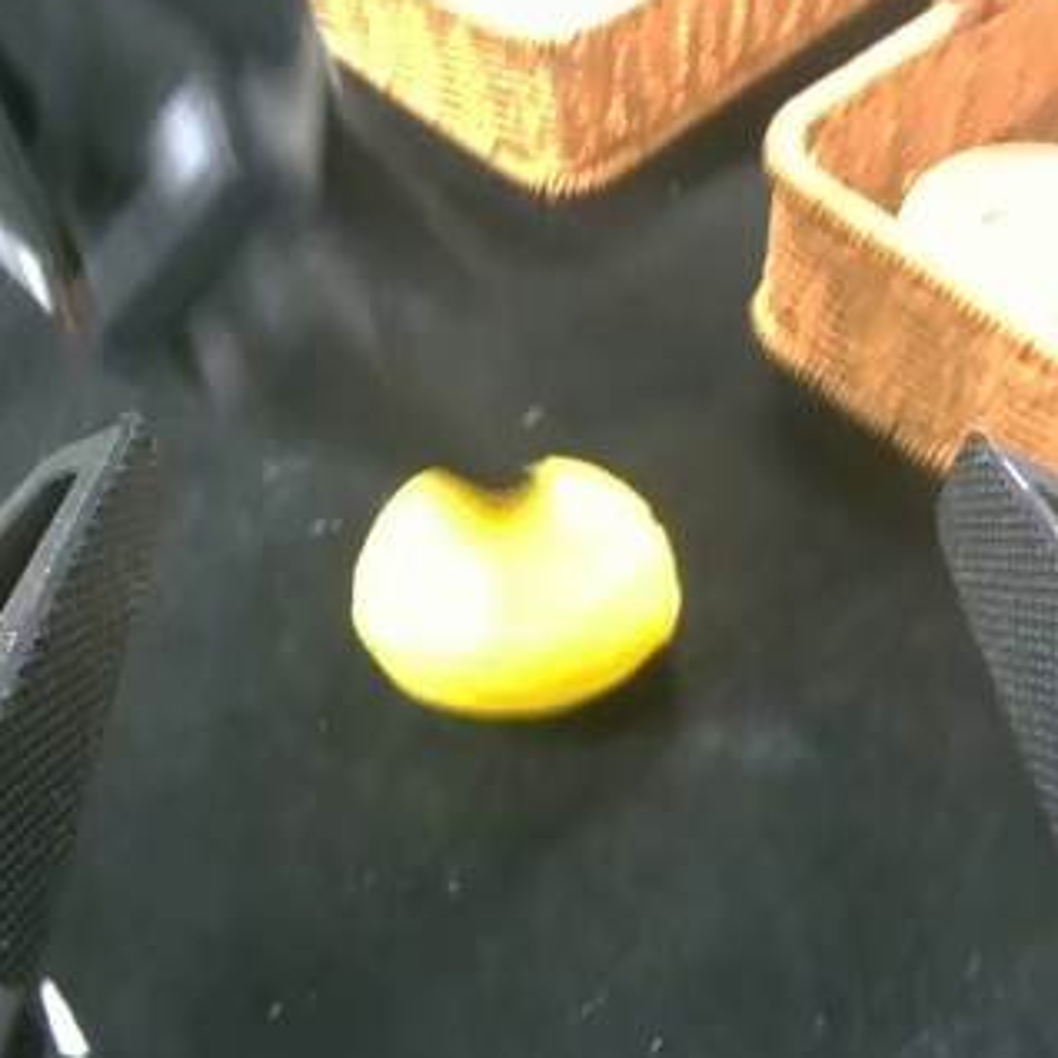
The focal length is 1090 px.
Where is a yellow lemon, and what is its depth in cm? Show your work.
Pixel: (517, 593)
Edges: (352, 608), (673, 572)
Size in the image = sqrt((673 - 352)^2 + (608 - 572)^2) = 323 px
Physical size ≈ 8.1 cm
Depth = focal length * physical size / size in the image = 1090 * 8.1 / 323 = 27.3 cm
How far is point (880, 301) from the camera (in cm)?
28.9
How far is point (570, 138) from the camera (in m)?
0.384
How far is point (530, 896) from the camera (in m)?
0.263
